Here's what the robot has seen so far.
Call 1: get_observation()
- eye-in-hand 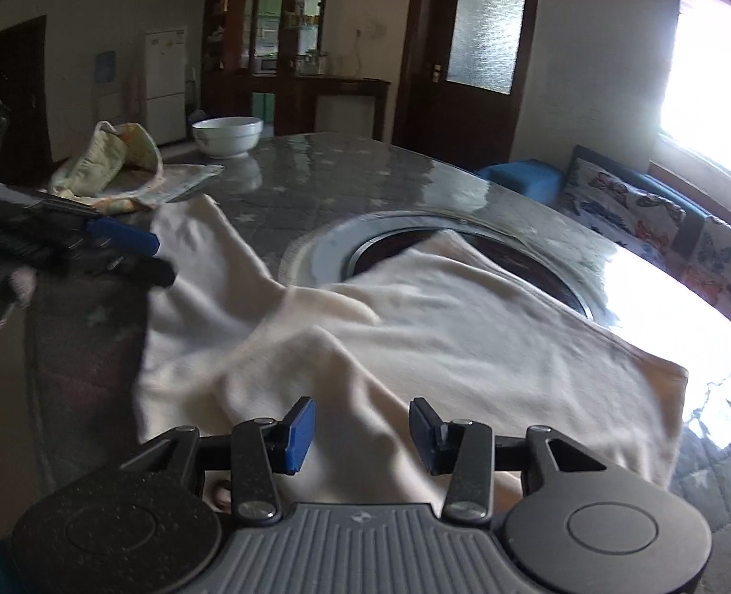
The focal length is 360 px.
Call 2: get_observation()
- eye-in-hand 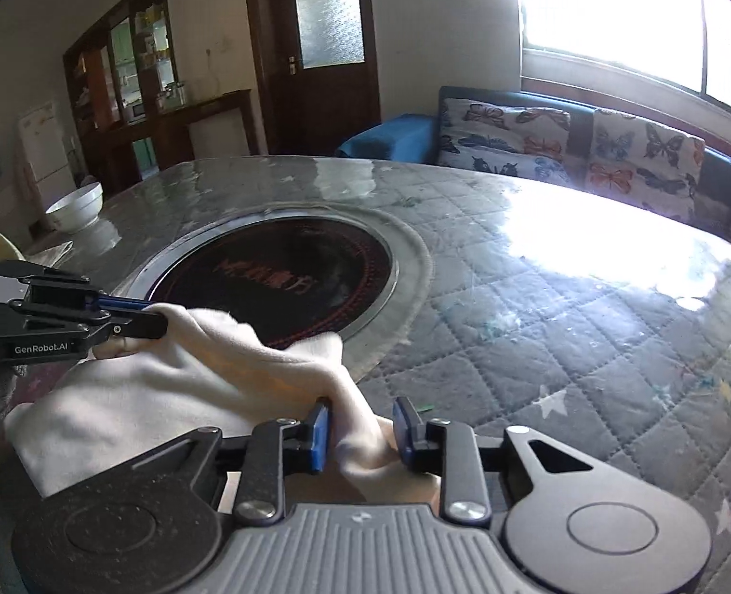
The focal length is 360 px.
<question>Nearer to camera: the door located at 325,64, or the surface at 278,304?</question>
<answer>the surface at 278,304</answer>
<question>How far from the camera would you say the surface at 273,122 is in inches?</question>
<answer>88.1 in</answer>
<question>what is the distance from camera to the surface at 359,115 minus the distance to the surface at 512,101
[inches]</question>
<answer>25.6 in</answer>
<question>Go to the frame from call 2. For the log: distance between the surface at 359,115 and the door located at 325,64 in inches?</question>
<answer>20.0 in</answer>
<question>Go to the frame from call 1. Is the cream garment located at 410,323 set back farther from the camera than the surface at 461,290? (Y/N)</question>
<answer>N</answer>
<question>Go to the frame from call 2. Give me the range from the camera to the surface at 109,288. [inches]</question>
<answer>12.6 in</answer>
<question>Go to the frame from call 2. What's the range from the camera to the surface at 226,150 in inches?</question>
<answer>93.6 in</answer>
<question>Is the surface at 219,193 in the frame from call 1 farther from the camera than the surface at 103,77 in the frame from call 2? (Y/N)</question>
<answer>N</answer>
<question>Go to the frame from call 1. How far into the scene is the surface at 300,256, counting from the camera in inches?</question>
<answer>12.6 in</answer>
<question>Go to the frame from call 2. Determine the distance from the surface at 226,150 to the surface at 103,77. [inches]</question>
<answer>94.8 in</answer>
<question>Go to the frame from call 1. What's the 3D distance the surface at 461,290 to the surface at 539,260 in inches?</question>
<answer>5.7 in</answer>
